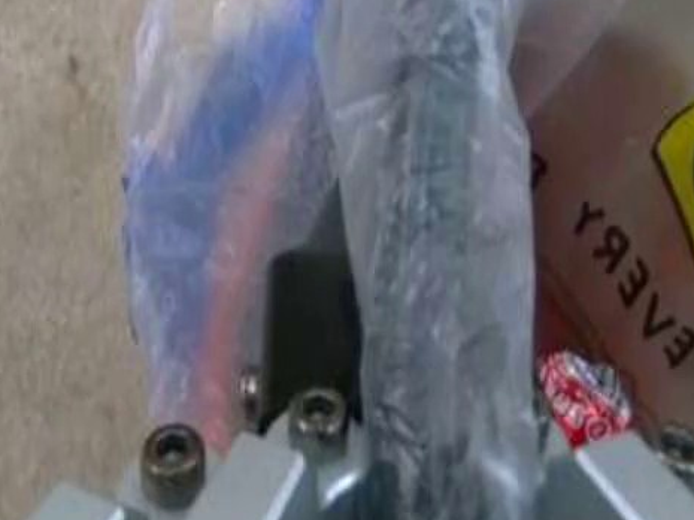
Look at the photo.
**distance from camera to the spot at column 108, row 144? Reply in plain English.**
Roughly 447 millimetres from the viewpoint.

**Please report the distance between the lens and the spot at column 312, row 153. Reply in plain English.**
About 130 millimetres from the camera.

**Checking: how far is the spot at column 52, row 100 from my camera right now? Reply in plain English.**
That's 446 millimetres.

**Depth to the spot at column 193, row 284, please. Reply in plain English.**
Estimated at 147 millimetres.

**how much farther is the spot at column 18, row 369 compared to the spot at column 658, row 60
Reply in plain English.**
Estimated 190 millimetres.

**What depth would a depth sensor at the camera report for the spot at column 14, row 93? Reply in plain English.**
It's roughly 441 millimetres from the lens.

